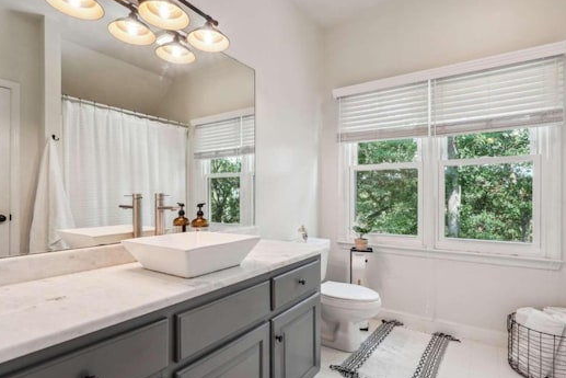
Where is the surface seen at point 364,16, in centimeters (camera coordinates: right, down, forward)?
(75, -159, 296)

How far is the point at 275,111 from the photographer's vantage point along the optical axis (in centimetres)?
254

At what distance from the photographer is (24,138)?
121cm

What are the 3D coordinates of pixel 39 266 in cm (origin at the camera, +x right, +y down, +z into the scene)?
(-92, 30, 122)

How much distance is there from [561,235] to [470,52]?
150 cm

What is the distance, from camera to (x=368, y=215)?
2986mm

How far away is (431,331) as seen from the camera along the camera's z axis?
2558mm

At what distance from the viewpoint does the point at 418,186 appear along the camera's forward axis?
106 inches

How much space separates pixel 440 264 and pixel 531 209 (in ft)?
2.51

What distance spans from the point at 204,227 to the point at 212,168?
39cm

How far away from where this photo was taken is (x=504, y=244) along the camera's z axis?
7.79 ft

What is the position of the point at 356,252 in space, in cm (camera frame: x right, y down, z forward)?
(65, 56, 277)

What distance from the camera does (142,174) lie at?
1.64m

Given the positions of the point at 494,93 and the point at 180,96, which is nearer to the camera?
the point at 180,96

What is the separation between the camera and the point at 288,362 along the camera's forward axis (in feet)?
5.09

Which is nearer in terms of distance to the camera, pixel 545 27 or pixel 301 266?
pixel 301 266

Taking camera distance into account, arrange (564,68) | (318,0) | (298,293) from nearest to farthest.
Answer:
(298,293) → (564,68) → (318,0)

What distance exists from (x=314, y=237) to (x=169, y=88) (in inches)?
74.4

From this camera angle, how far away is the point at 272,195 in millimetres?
2483

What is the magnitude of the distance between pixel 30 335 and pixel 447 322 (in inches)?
108

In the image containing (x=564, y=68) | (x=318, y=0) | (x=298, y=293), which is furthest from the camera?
(x=318, y=0)

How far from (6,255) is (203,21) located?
1564 mm
